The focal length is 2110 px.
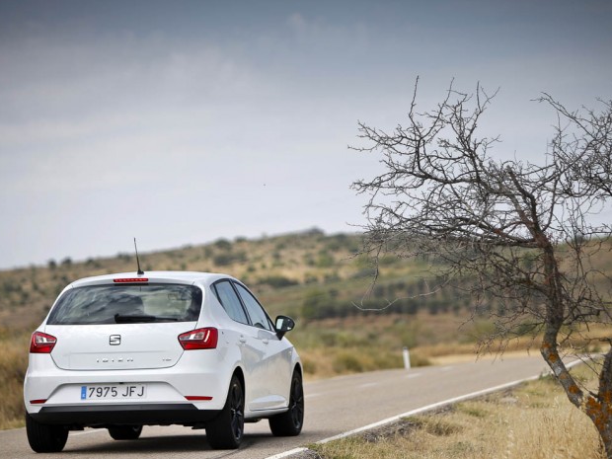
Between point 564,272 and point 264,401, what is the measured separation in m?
5.71

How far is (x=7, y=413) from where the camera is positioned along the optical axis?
35.0 meters

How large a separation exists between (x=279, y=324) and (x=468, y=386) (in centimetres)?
2061

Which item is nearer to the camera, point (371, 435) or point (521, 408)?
point (371, 435)

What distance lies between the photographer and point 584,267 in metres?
20.3

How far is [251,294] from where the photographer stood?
24.9m

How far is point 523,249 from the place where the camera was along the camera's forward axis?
60.9 ft

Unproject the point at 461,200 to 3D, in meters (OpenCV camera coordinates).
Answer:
(1.32, -0.24, 17.86)

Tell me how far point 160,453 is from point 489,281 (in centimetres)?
473

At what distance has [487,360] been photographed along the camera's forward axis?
2979 inches

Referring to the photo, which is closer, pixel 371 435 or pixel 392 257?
pixel 392 257

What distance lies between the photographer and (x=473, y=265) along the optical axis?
1806 centimetres

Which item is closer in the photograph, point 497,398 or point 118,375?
point 118,375

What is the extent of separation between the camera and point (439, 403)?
35.2 metres

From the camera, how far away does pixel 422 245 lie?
18.2 m

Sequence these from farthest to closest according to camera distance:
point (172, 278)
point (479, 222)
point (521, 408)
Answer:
point (521, 408) → point (172, 278) → point (479, 222)

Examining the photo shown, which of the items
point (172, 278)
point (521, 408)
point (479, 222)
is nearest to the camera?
point (479, 222)

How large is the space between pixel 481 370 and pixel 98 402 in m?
39.5

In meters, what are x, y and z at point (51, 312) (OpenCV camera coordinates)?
(-2.54, 0.83, 21.13)

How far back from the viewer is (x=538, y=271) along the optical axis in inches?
720

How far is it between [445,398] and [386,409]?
15.2ft

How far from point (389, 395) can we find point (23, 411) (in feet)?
28.5

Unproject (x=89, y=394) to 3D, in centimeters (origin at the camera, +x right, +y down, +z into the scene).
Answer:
(-206, 157, 2004)
